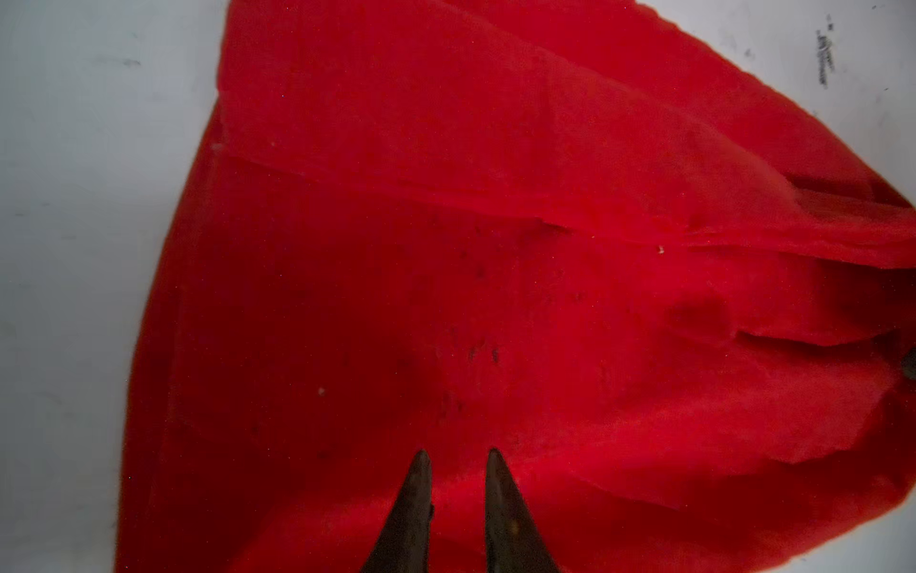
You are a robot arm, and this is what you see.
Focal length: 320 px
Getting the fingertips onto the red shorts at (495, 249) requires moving 18 mm right, 37 mm up and 68 mm forward.
